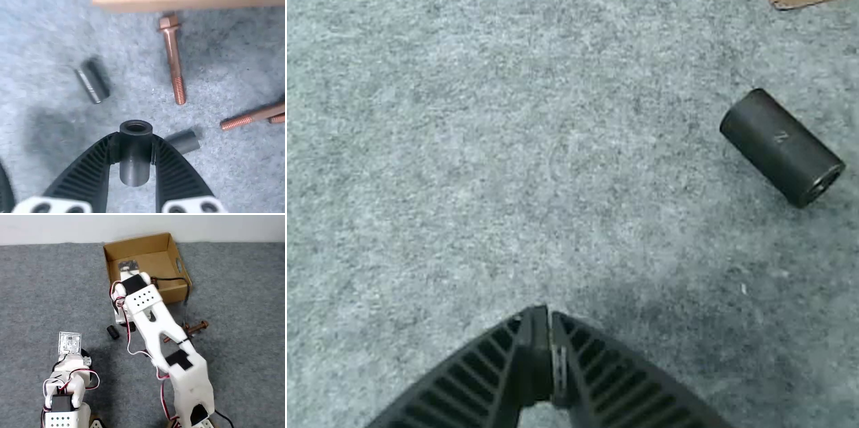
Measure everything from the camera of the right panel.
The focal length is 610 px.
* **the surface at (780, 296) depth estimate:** 17.1 centimetres.
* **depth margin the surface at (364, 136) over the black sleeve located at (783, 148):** 3.2 centimetres.
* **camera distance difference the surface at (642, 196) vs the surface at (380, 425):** 9.5 centimetres.
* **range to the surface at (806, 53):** 20.5 centimetres.
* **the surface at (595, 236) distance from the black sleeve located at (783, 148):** 5.9 centimetres.
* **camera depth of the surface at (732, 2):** 21.7 centimetres.
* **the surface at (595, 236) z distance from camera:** 18.3 centimetres.
